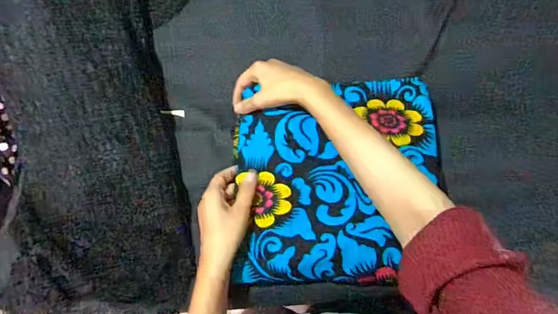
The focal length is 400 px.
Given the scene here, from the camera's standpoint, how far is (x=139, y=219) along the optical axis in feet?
1.586

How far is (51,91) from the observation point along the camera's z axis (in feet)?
1.538

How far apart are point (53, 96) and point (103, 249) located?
0.623 ft

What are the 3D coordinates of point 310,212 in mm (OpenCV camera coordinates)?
(38, 67, 476)

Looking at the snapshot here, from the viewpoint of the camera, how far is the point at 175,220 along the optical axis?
50.2cm

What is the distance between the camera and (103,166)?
0.476 m

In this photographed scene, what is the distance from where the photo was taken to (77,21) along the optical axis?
0.487 metres

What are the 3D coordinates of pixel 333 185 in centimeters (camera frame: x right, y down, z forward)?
(6.7, 3.5, 48.7)

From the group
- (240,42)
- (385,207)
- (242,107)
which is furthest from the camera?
(240,42)

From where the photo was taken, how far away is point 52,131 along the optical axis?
466 mm

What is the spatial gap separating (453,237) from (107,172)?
15.17 inches

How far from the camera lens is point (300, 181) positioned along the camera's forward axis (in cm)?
49.0

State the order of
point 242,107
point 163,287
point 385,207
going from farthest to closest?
point 242,107, point 163,287, point 385,207

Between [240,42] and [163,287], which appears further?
[240,42]

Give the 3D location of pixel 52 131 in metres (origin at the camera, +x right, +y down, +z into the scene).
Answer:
(-0.266, -0.030, 0.465)

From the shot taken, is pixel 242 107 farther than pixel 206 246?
Yes

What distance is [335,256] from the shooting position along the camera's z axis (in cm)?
45.1

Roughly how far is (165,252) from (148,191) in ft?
0.254

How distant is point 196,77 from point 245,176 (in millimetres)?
233

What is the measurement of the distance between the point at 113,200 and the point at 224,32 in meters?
0.327

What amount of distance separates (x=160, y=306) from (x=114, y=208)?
13.1 cm

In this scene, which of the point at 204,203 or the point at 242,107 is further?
the point at 242,107

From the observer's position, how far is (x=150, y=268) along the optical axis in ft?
1.576
